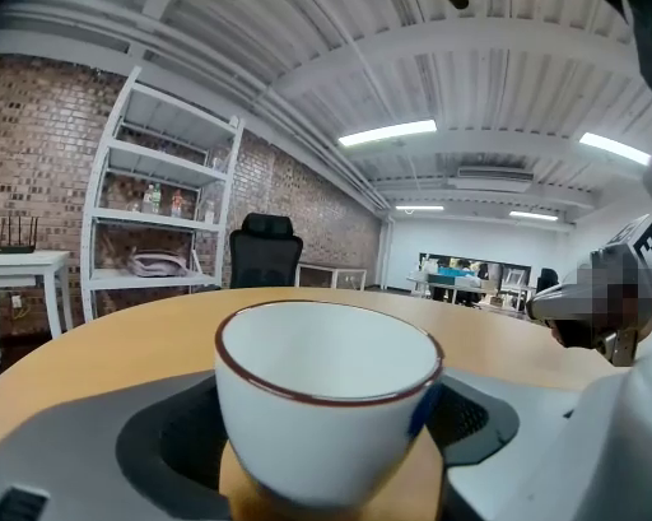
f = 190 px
In the real scene, the point at (420, 110) and the point at (269, 163) are separated by 2.14 m, point to point.
The point at (335, 254) appears at a camera distance of 4.04 m.
The point at (362, 210) lies at roughly 4.99 m from the camera.
Weighing the point at (420, 110) against the point at (459, 162) for camera distance, the nearer is the point at (420, 110).
Between the point at (269, 163) and the point at (178, 252), the more distant from the lens is the point at (269, 163).
The distance from the camera to the point at (347, 150) is 3.19 m.
The point at (459, 162) lies at a distance from the point at (335, 254) of about 3.05 m.
